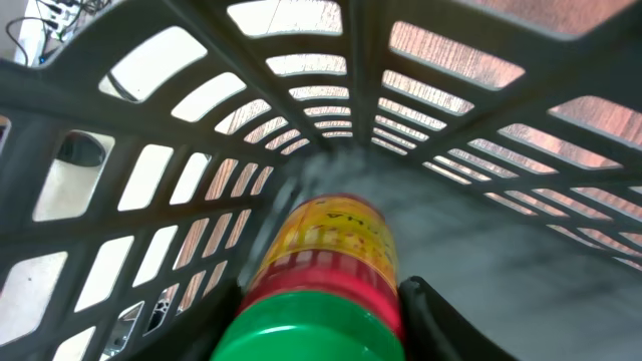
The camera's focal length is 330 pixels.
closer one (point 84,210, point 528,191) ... Point 84,210.
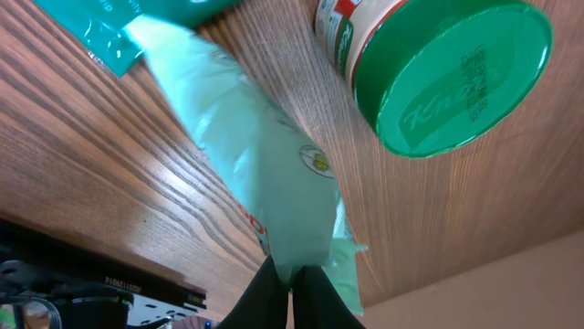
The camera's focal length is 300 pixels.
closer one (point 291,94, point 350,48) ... Point 350,48.
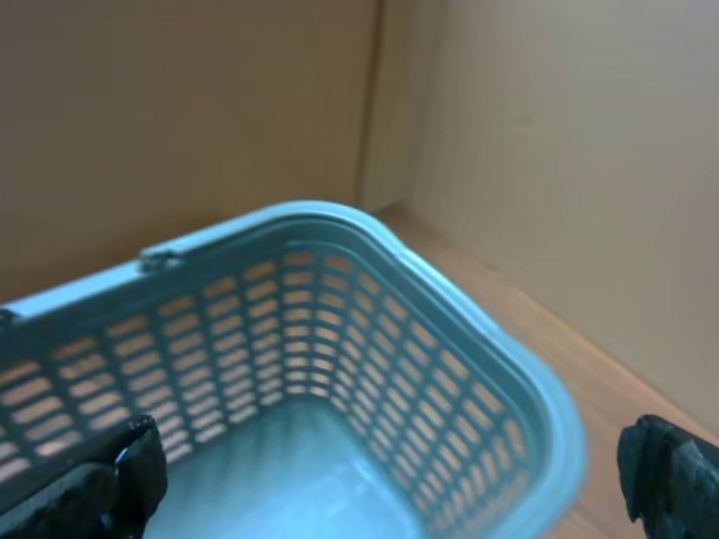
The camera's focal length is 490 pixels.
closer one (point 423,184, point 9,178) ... Point 9,178.
